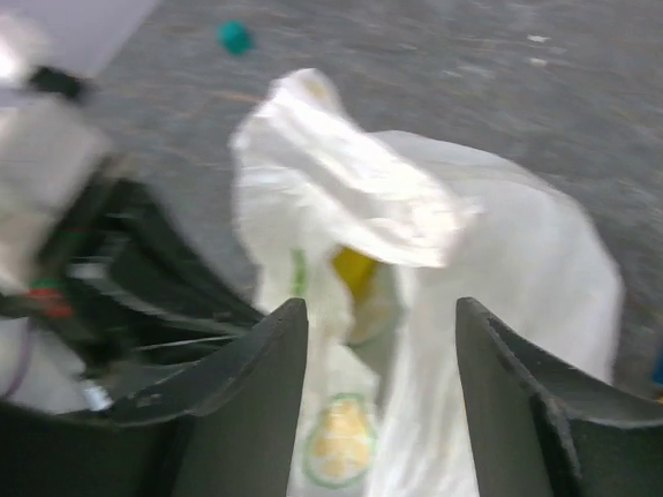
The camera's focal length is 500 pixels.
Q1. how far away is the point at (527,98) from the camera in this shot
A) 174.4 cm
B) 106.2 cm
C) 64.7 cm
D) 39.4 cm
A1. D

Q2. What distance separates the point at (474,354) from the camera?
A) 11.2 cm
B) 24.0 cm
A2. A

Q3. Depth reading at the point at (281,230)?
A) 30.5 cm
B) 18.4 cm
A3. A

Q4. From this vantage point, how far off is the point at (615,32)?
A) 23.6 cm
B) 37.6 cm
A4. B

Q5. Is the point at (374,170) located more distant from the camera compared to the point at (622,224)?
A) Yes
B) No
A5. B

